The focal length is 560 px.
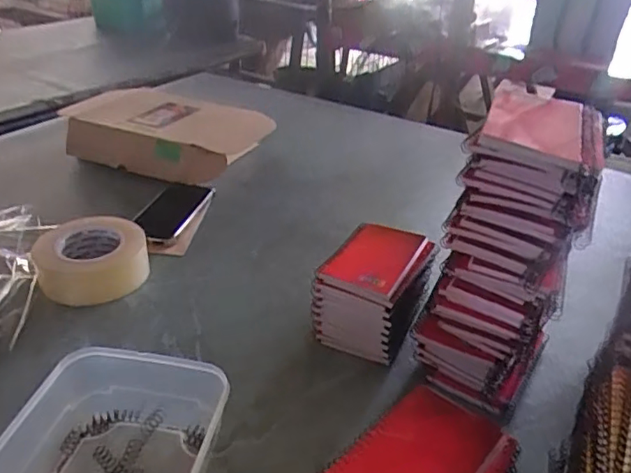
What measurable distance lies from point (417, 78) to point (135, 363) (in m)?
2.274

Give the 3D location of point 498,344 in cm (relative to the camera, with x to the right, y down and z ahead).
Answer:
(18.5, 11.0, 56.1)

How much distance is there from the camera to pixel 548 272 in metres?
0.505

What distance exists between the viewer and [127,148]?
1074 millimetres

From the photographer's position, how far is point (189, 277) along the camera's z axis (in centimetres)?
77.8

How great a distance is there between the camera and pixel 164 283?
0.767 m

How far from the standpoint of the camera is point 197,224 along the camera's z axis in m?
0.886

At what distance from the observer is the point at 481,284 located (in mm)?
539

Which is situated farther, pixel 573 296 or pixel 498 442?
pixel 573 296

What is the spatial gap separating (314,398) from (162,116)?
794 millimetres

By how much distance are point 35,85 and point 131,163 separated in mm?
1573

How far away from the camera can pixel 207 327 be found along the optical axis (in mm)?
689

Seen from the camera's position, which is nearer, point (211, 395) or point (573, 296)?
point (211, 395)

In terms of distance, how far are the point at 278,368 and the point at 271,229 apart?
1.196 ft

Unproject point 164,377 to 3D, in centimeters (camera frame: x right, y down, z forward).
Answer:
(-14.4, 13.5, 53.4)

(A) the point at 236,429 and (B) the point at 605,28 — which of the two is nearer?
(A) the point at 236,429

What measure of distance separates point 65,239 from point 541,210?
59.9 cm

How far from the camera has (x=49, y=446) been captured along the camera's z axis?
50.3cm

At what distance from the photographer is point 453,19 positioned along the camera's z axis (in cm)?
233.2

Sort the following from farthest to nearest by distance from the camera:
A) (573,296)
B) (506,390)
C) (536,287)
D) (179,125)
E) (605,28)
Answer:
(605,28), (179,125), (573,296), (506,390), (536,287)

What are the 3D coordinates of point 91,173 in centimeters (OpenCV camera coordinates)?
(-44.4, -12.6, 111.4)

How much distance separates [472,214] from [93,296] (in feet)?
1.669

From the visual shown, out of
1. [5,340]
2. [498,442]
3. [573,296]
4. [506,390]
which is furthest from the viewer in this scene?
[573,296]
